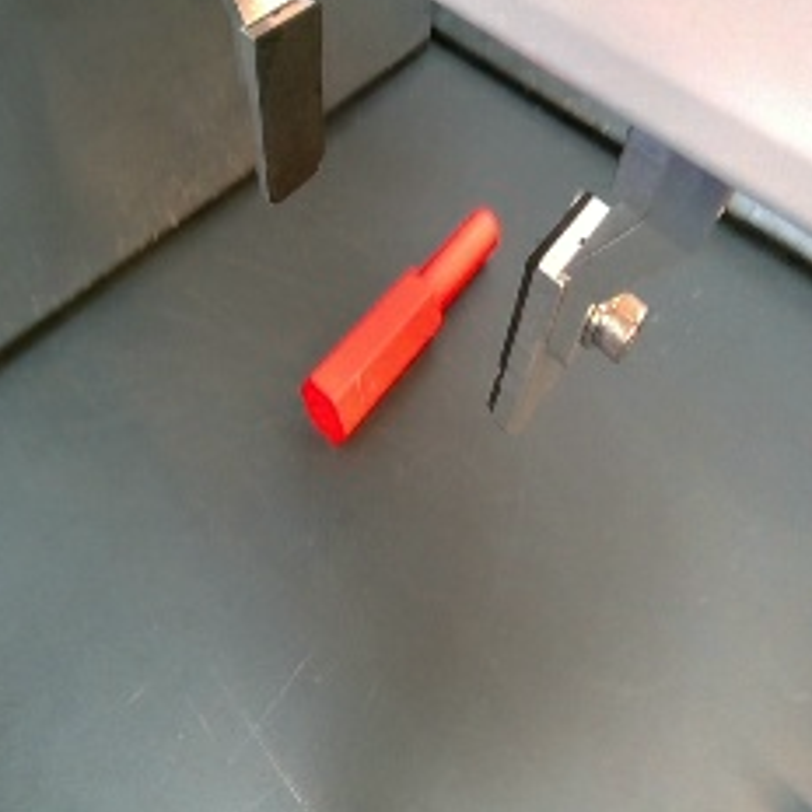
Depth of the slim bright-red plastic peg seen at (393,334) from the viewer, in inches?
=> 7.6in
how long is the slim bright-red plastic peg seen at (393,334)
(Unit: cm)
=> 10.3cm
